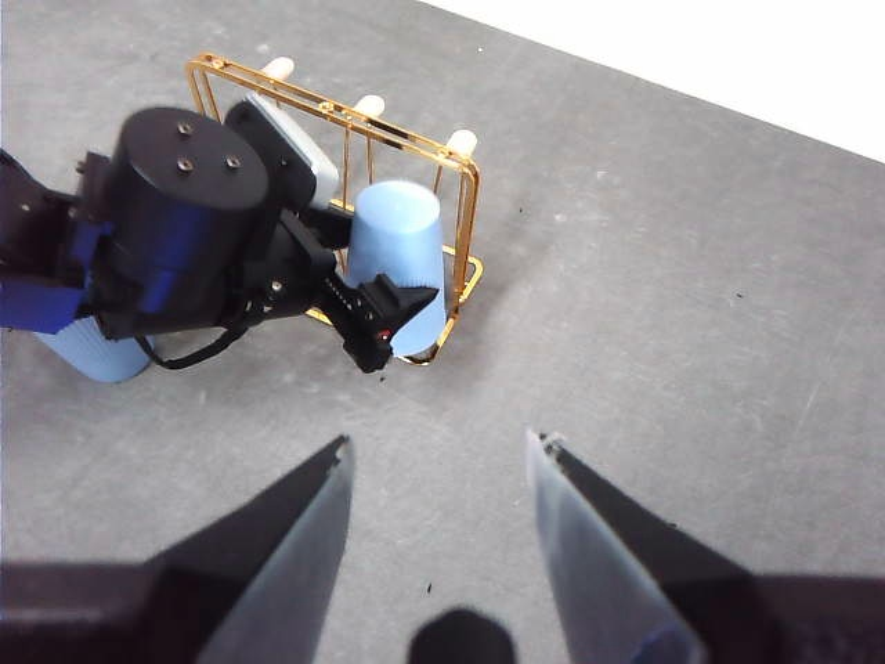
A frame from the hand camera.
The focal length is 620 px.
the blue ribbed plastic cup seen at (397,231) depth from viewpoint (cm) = 37.2
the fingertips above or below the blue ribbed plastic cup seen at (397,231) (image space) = below
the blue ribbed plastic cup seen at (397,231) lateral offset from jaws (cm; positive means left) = 3.3
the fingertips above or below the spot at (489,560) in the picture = above
